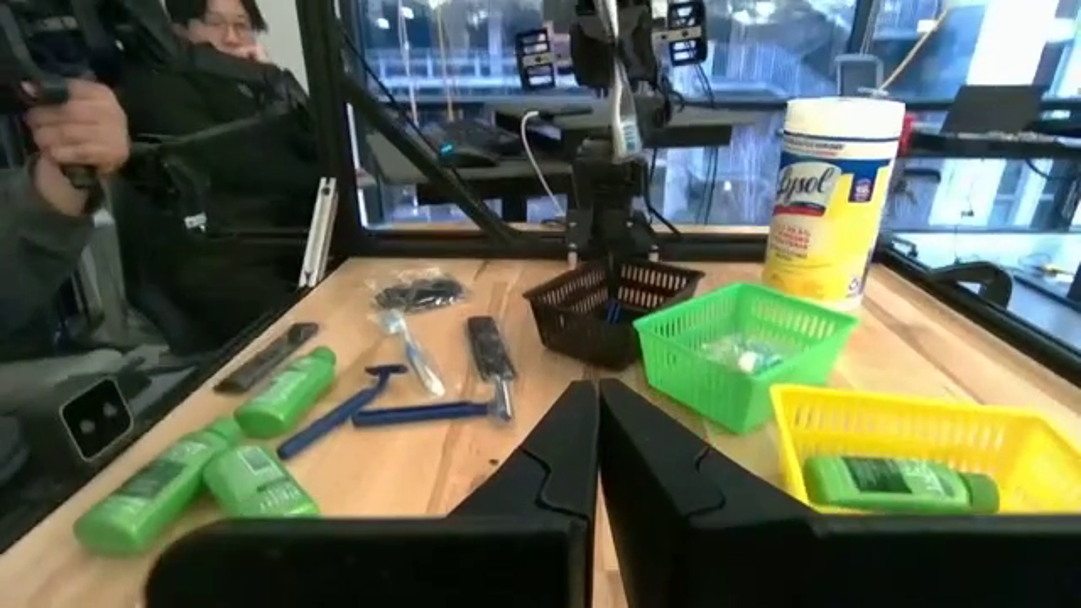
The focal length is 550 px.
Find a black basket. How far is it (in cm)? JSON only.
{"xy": [595, 298], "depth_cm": 57.1}
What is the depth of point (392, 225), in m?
0.829
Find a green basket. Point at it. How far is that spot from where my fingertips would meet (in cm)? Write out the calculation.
Where the fingertips would meet: at (604, 398), depth ≈ 10.9 cm
Green basket: at (801, 328), depth ≈ 46.8 cm
Ahead = object depth - fingertip depth = 46.8 - 10.9 = 35.9 cm
Right of the fingertips ≈ 20.4 cm
Down from the fingertips ≈ 0.2 cm
Distance = √(ahead² + right² + down²) = √(35.9² + 20.4² + 0.2²) = 41.3 cm
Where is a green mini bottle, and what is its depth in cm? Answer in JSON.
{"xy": [125, 522], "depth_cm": 28.2}
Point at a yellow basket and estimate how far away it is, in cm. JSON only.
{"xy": [1000, 441], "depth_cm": 31.7}
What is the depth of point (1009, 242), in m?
3.339
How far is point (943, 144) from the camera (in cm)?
212.7
